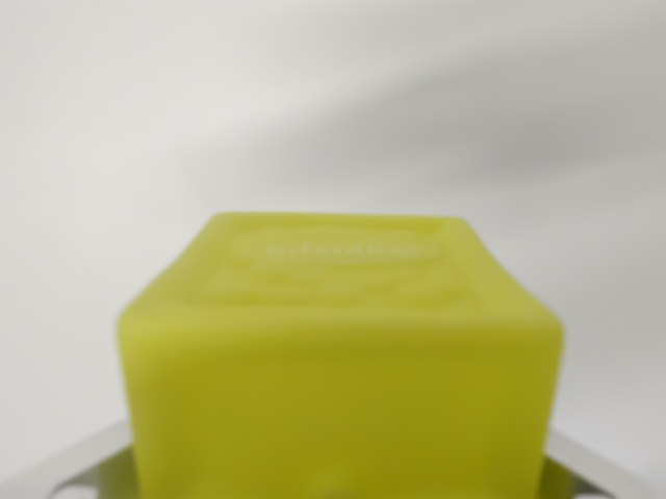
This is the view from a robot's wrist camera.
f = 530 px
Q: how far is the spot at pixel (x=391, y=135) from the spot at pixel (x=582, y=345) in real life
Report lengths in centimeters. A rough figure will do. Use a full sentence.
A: As the crow flies, the spot at pixel (x=582, y=345) to the spot at pixel (x=391, y=135) is 18 cm.
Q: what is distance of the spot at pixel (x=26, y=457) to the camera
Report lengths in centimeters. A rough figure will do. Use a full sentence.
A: The picture puts the spot at pixel (x=26, y=457) at a depth of 36 cm.
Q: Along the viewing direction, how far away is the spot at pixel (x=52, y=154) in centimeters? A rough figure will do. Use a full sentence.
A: From the viewpoint of this photo, the spot at pixel (x=52, y=154) is 30 cm away.
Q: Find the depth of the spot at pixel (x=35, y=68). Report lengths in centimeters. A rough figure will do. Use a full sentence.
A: The picture puts the spot at pixel (x=35, y=68) at a depth of 29 cm.
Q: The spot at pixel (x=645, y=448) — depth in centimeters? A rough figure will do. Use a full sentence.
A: In this image, the depth of the spot at pixel (x=645, y=448) is roughly 35 cm.
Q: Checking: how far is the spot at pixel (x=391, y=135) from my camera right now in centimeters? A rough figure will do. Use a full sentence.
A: Relative to the camera, the spot at pixel (x=391, y=135) sits at a depth of 30 cm.
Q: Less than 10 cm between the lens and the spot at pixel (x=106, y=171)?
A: No
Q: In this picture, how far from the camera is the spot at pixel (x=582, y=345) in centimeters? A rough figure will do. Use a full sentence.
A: Looking through the camera, the spot at pixel (x=582, y=345) is about 33 cm away.
